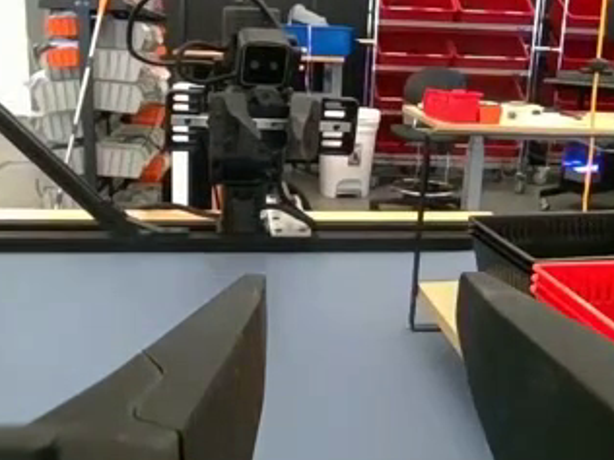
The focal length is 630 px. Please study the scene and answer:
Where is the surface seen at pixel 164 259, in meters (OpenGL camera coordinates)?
(-0.163, -0.032, -0.716)

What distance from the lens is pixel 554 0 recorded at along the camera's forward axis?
4.196m

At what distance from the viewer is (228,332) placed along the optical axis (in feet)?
0.263

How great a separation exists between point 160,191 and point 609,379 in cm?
303.1

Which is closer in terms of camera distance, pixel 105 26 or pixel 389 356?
pixel 389 356

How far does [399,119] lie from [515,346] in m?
4.174

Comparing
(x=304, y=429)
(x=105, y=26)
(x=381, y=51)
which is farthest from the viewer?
(x=381, y=51)

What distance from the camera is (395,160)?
166.15 inches

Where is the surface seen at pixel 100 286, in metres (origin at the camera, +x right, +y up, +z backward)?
(-0.208, -0.056, -0.631)

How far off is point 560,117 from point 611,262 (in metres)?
2.571

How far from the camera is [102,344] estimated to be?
517mm

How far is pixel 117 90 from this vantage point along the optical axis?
2617 millimetres

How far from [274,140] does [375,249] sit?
234 mm

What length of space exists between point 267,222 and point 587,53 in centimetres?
407.2

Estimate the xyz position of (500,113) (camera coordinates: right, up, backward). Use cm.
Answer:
(80.9, 49.1, -260.8)

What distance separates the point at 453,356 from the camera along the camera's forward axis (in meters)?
0.525

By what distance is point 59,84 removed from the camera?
2567mm

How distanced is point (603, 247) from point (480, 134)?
6.709 feet

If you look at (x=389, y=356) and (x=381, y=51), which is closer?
(x=389, y=356)

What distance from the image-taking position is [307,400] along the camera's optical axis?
17.90 inches

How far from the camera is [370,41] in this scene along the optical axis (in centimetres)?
403.2

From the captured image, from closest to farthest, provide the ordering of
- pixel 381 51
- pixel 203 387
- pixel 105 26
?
1. pixel 203 387
2. pixel 105 26
3. pixel 381 51

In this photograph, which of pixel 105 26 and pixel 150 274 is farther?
pixel 105 26
